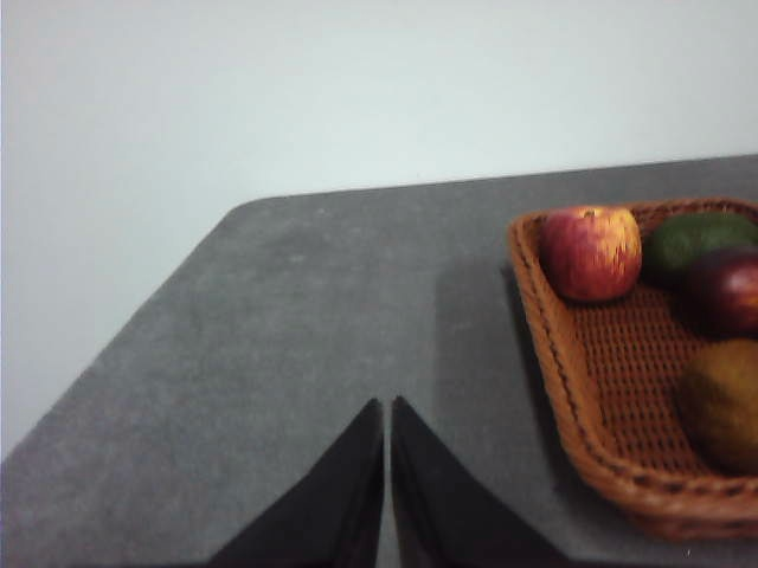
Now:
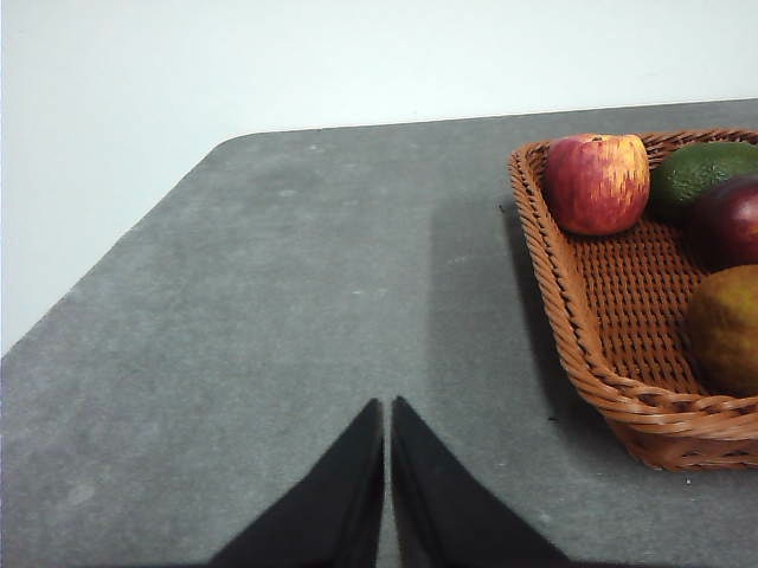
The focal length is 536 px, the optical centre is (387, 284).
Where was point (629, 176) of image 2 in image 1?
[621, 249]
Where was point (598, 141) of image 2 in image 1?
[590, 216]
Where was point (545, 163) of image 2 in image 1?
[542, 233]
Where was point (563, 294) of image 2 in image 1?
[560, 371]
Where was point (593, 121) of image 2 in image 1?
[589, 180]
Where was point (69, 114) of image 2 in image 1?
[89, 184]
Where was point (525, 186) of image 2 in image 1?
[523, 259]
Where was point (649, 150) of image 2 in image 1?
[640, 220]
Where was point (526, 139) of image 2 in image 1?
[525, 200]
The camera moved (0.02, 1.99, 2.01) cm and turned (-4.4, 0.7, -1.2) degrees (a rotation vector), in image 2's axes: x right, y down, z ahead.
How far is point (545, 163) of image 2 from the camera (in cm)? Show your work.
Match in image 1: (542, 233)
Lens distortion: small
Without the rotation = (542, 233) rotated by (4.4, -0.7, 1.2) degrees = (538, 195)
Parallax in y = 195 − 163 = 32 px
Pixels from centre = 195 − 284 = -89 px
Depth = (focal length × move down − pixels from centre × move ahead) ÷ parallax = (536 × 1.99 − (-89) × 2.01) ÷ 32 = (1066.64 − (-178.89)) ÷ 32 = 1245.53 ÷ 32 = 38.9 cm
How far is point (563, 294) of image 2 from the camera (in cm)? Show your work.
Match in image 1: (560, 371)
Lens distortion: small
Without the rotation = (560, 371) rotated by (4.4, -0.7, 1.2) degrees = (550, 332)
Parallax in y = 332 − 294 = 38 px
Pixels from centre = 332 − 284 = 48 px
Depth = (focal length × move down − pixels from centre × move ahead) ÷ parallax = (536 × 1.99 − 48 × 2.01) ÷ 38 = (1066.64 − 96.48) ÷ 38 = 970.16 ÷ 38 = 25.5 cm
